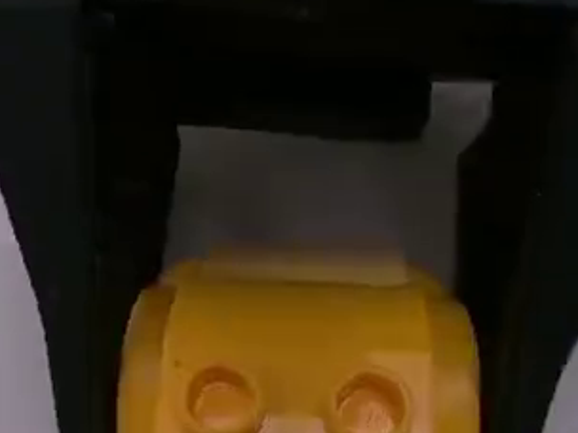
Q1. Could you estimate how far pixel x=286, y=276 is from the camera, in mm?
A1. Around 103 mm

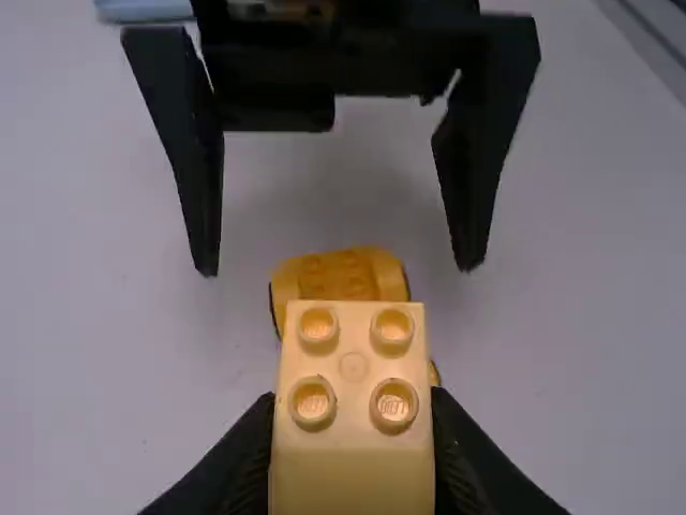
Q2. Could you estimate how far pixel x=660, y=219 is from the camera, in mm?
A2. Around 230 mm

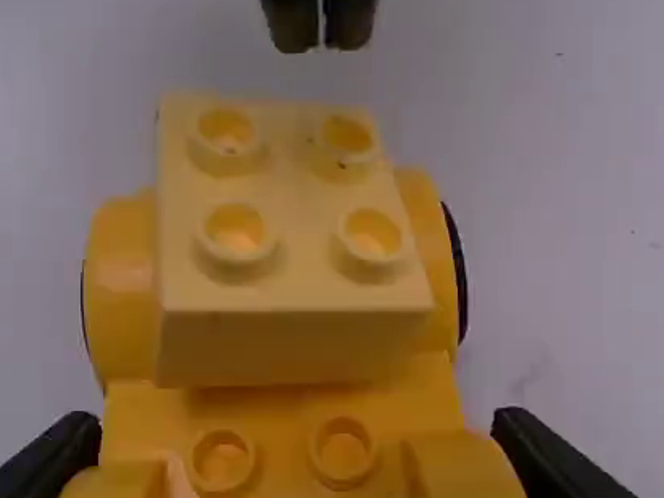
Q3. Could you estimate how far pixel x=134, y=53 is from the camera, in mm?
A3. Around 176 mm

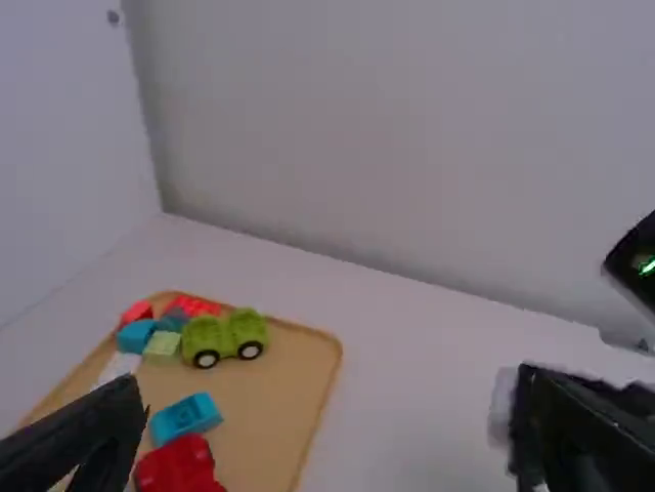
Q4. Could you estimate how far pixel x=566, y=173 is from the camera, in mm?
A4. Around 495 mm

